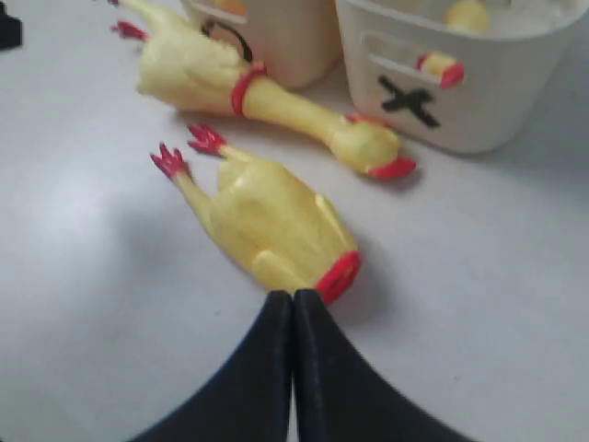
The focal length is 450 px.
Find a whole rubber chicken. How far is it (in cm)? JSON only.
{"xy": [279, 229], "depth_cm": 31.6}
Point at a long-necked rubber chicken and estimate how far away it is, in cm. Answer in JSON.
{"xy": [467, 16], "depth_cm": 41.8}
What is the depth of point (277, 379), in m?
0.08
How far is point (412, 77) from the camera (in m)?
0.34
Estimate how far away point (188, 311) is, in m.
0.36
